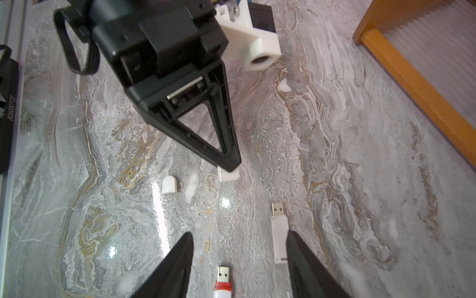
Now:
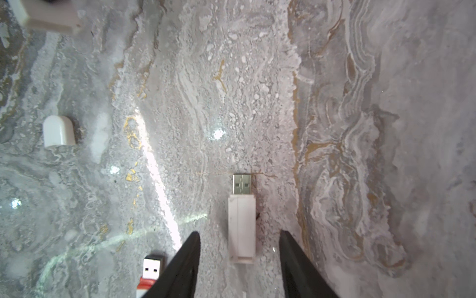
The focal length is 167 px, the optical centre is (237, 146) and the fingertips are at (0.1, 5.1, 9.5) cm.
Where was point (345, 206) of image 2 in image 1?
[342, 220]
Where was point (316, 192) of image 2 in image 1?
[322, 212]
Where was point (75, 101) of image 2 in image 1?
[179, 168]
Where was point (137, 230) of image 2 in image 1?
[212, 247]
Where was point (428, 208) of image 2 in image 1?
[394, 218]
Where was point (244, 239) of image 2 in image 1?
[280, 246]
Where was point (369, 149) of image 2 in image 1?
[347, 184]
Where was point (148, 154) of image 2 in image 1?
[219, 195]
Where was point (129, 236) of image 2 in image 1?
[206, 252]
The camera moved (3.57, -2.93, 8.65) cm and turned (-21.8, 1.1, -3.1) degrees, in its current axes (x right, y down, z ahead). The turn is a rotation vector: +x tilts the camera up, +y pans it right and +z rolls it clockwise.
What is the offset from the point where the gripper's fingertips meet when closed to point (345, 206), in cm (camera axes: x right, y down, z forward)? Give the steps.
Match in image 1: (342, 220)
Lens distortion: small, but non-square pixels can throw off triangulation
Estimated depth ~ 11.0 cm
Right of the camera ~ 7.1 cm
Down from the camera ~ 3.7 cm
From the fingertips = (right, down, depth) - fingertips = (7.1, 3.7, 11.0) - (0.1, 5.1, 9.5) = (7.0, -1.4, 1.5) cm
Between the fingers? no
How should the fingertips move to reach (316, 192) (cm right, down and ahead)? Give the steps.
Match in image 1: (322, 212)
Lens distortion: small, but non-square pixels can throw off triangulation
Estimated depth ~ 11.0 cm
Right of the camera ~ 5.2 cm
Down from the camera ~ 2.8 cm
From the fingertips = (right, down, depth) - fingertips = (5.2, 2.8, 11.0) - (0.1, 5.1, 9.5) = (5.1, -2.3, 1.5) cm
Between the fingers? no
